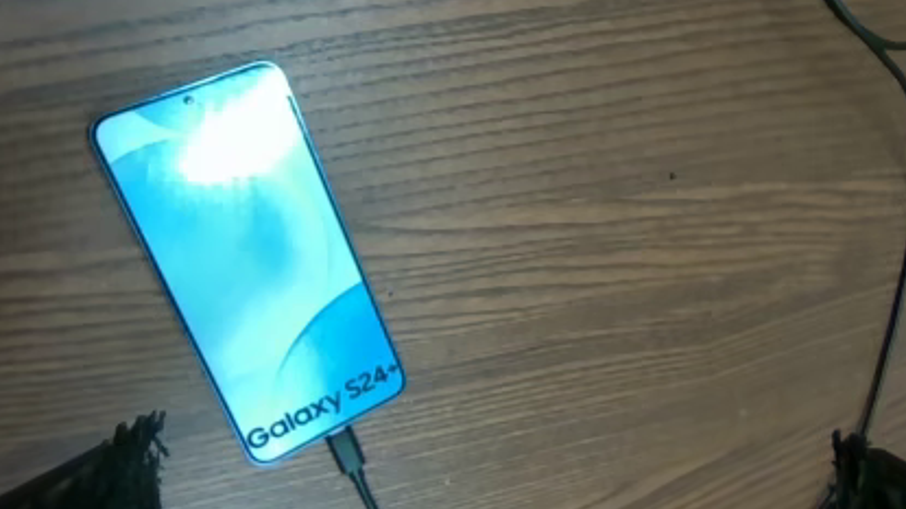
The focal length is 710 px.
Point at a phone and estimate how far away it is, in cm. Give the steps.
Pixel: (208, 158)
Edges: (179, 91), (344, 424)
Size in the image = sqrt((344 - 179)^2 + (424 - 91)^2) = 372 px
True size ≈ 15.5 cm
Depth = focal length * true size / size in the image = 710 * 15.5 / 372 = 29.6 cm
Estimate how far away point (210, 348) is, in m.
0.289
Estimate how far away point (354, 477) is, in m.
0.328
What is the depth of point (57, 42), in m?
0.260
